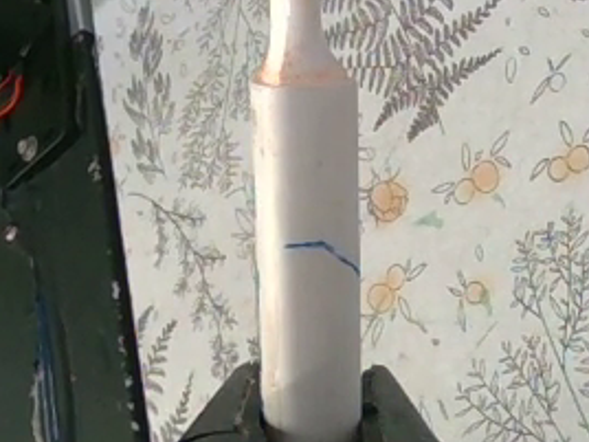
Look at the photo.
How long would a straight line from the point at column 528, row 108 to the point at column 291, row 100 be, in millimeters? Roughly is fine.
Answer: 252
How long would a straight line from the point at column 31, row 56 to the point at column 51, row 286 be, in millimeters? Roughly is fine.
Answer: 151
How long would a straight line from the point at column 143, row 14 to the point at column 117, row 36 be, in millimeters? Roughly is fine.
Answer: 23
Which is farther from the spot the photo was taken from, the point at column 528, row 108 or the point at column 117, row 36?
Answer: point at column 117, row 36
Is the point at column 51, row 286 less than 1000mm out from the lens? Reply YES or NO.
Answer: YES
